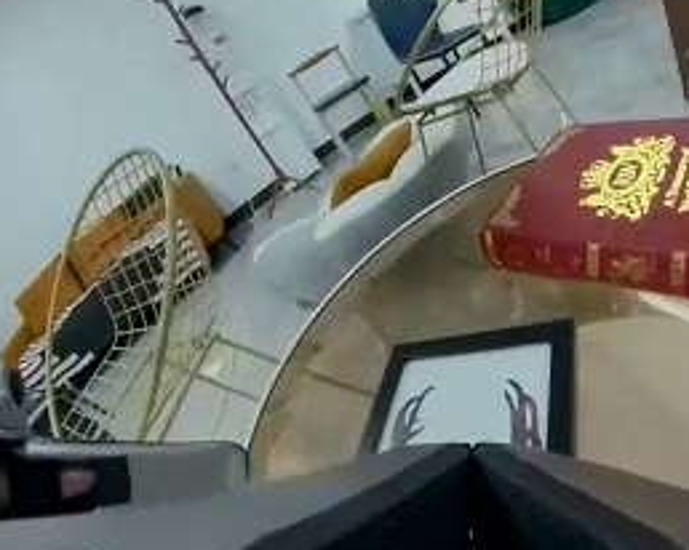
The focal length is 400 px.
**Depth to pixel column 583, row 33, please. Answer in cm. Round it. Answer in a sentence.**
Looking through the camera, pixel column 583, row 33 is about 209 centimetres away.

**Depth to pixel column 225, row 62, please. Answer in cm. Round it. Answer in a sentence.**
Looking through the camera, pixel column 225, row 62 is about 256 centimetres away.

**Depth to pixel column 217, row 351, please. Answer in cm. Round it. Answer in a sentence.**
Looking through the camera, pixel column 217, row 351 is about 170 centimetres away.

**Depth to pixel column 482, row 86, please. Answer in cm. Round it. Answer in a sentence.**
Looking through the camera, pixel column 482, row 86 is about 73 centimetres away.

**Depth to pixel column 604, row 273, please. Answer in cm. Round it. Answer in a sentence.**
Looking through the camera, pixel column 604, row 273 is about 23 centimetres away.

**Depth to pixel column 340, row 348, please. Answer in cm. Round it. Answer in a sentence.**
Looking through the camera, pixel column 340, row 348 is about 49 centimetres away.

